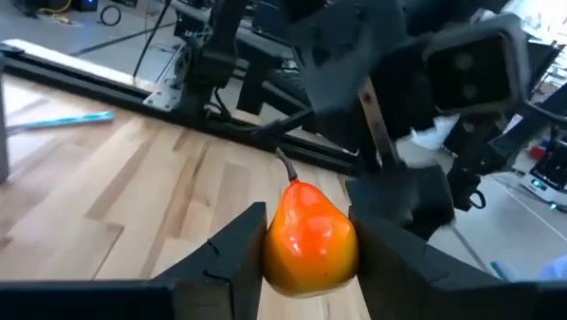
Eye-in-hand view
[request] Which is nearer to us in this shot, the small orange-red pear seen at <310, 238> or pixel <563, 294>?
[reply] Pixel <563, 294>.
